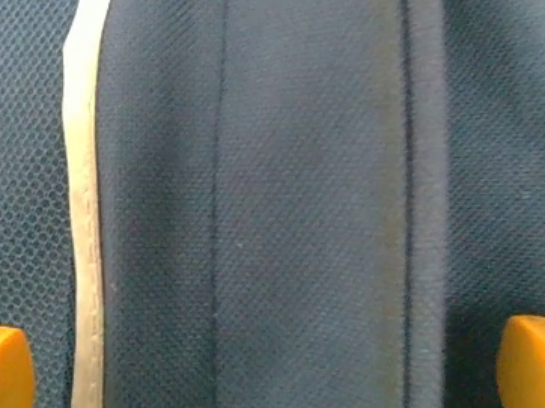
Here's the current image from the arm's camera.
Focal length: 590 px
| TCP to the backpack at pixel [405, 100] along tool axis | 0.5in |
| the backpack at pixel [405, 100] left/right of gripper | right |
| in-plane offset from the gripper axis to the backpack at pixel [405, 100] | 0.8in to the right / 1.5in up |
